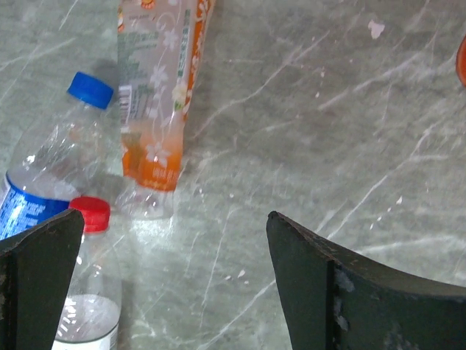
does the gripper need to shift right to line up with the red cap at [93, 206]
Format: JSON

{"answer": false}

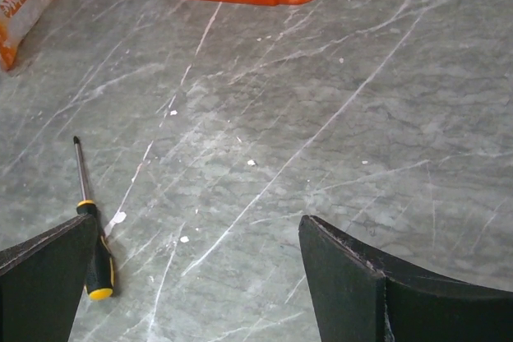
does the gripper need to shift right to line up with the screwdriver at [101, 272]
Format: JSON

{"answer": false}

